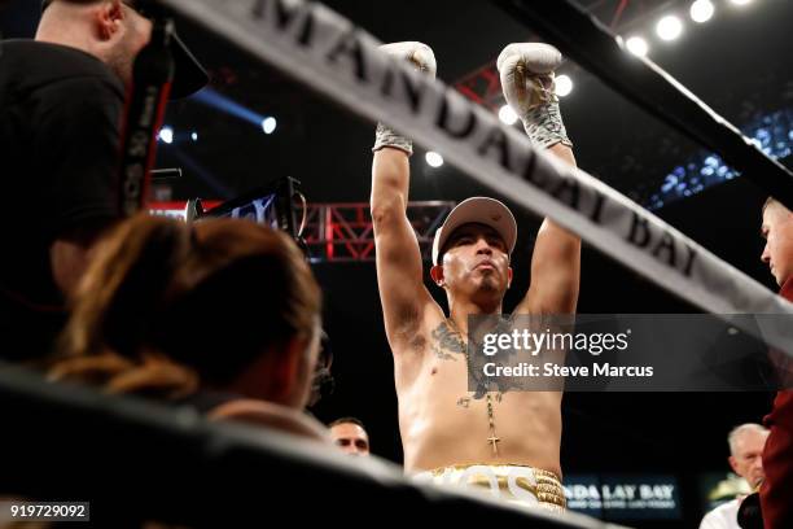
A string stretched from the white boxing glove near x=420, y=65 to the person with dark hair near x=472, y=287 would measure 0.66m.
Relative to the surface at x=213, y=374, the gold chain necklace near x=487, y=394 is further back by 1.30m.
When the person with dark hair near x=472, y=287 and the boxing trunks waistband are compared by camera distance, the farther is the person with dark hair.
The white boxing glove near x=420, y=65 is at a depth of 2.83m.
